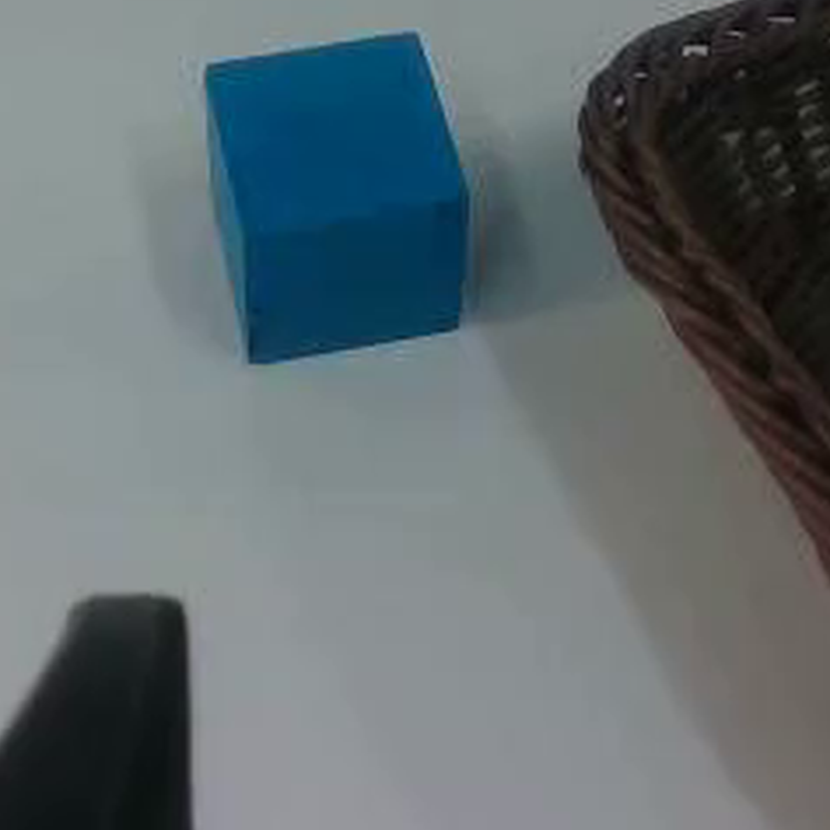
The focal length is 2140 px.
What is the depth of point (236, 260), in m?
0.46
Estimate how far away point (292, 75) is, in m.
0.47
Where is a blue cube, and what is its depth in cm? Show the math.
Position in the image: (330, 194)
Edges: (316, 45), (365, 346)
Span in pixels = √((365 − 316)² + (346 − 45)²) = 305 px
Physical span ≈ 6.8 cm
Depth = focal length × physical span / span in pixels = 2140 × 6.8 / 305 = 47.7 cm
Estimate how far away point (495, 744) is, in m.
0.42
